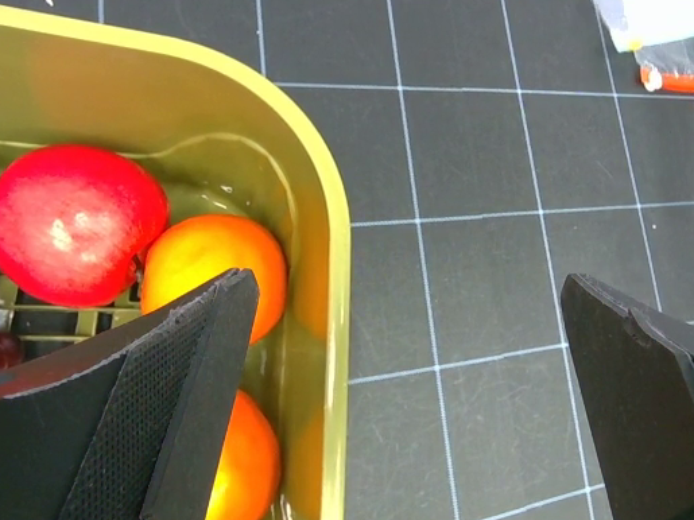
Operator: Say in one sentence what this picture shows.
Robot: It shows my open gripper over a yellow-green container of red and orange fruit on a dark surface with a pale grid.
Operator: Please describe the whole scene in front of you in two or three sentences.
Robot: My two dark gripper fingers reach in from the lower left and right. On the left is a shiny yellow-green container holding a round red fruit, orange fruits and part of something small and dark red. It rests on a dark grey surface marked with a grid of pale lines, and a clear and white plastic item with an orange part lies in the top right corner.
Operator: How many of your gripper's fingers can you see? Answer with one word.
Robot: Two
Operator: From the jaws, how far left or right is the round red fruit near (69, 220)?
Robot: left by 153 mm
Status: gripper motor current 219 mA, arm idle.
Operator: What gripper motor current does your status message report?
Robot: 219 mA
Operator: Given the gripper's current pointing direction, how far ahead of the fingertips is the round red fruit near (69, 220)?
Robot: 71 mm
